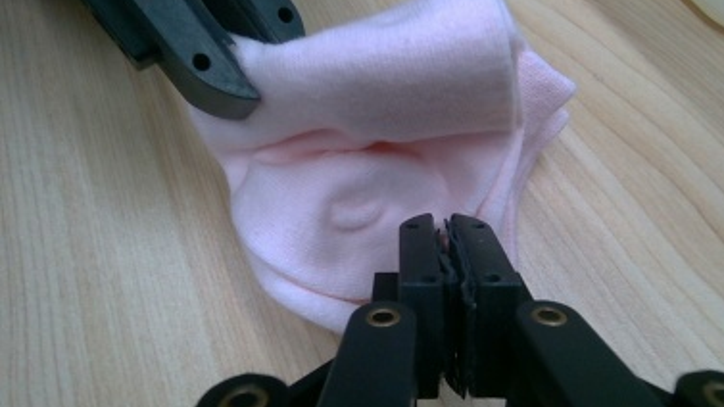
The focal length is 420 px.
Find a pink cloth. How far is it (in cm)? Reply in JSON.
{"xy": [402, 123], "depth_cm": 8.2}
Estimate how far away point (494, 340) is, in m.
0.07
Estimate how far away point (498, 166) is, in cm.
9.6
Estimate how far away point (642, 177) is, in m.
0.14
